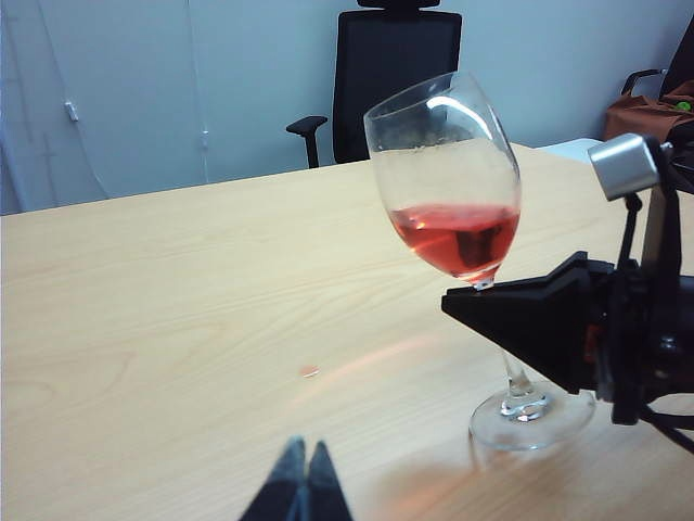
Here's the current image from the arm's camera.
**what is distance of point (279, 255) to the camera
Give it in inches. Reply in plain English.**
From the lens, point (279, 255) is about 20.7 inches away.

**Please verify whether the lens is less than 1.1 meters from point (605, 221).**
yes

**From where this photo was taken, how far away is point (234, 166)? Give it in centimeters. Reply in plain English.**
Point (234, 166) is at a depth of 190.5 centimeters.

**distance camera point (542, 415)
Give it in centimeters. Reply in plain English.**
Point (542, 415) lies at roughly 32.4 centimeters from the camera.

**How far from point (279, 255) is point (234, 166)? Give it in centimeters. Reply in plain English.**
The distance of point (234, 166) from point (279, 255) is about 147.8 centimeters.

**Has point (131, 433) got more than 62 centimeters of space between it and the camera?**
no

